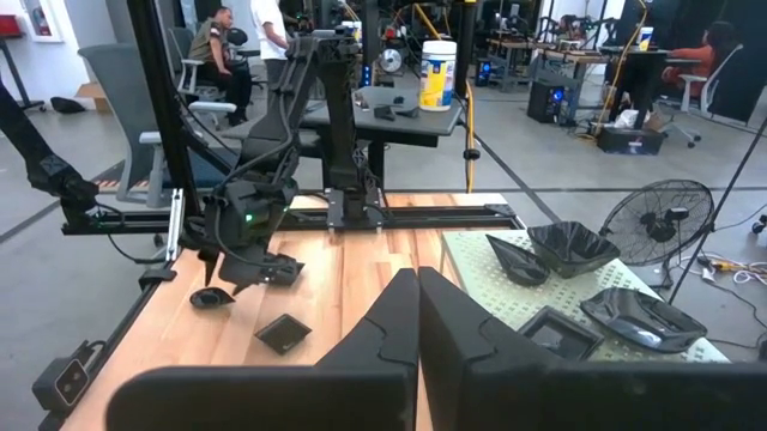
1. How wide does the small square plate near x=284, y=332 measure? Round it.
The small square plate near x=284, y=332: about 0.06 m.
